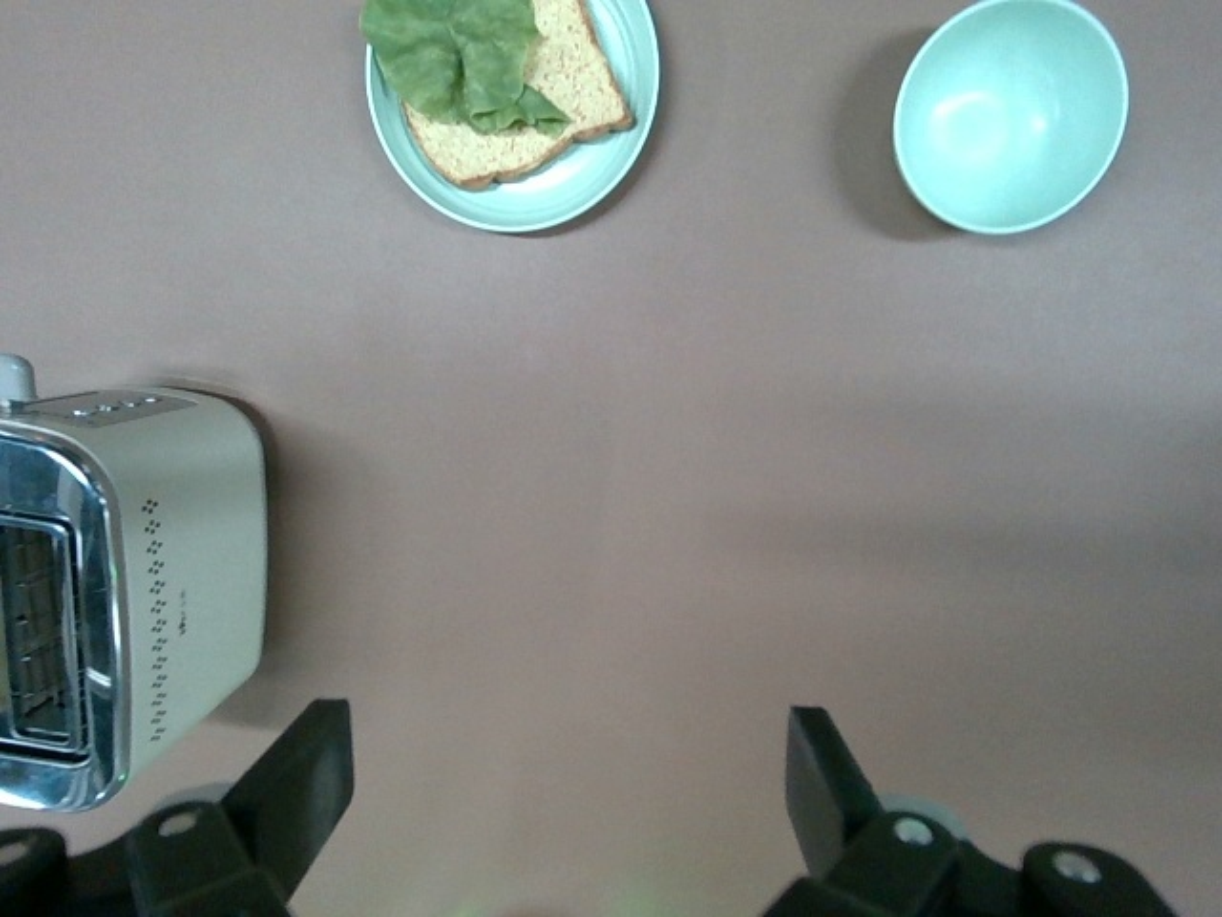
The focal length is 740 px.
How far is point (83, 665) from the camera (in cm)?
45.0
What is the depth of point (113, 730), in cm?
45.4
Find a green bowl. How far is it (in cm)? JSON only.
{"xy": [1012, 106], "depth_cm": 47.9}
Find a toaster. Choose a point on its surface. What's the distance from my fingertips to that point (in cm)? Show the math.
Where the fingertips would meet: pixel (570, 746), depth ≈ 16.4 cm
Toaster: pixel (134, 491), depth ≈ 44.4 cm
Forward = object depth - fingertip depth = 44.4 - 16.4 = 28.0 cm
Right of the fingertips ≈ -28.2 cm
Down from the fingertips ≈ -4.7 cm
Straight-line distance = √(forward² + right² + down²) = √(28.0² + (-28.2)² + (-4.7)²) = 40.0 cm
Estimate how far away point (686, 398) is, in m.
0.549
